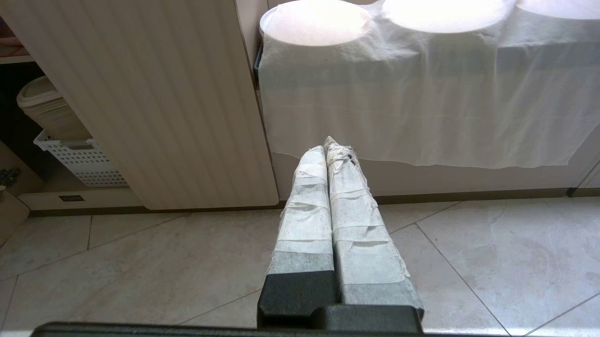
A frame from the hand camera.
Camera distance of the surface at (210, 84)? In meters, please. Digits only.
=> 0.601
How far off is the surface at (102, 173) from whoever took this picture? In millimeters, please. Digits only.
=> 906
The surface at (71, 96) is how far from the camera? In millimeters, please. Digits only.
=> 623
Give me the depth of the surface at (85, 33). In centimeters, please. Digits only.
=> 52.7
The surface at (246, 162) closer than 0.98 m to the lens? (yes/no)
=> Yes
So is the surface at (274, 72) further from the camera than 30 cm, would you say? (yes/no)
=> Yes
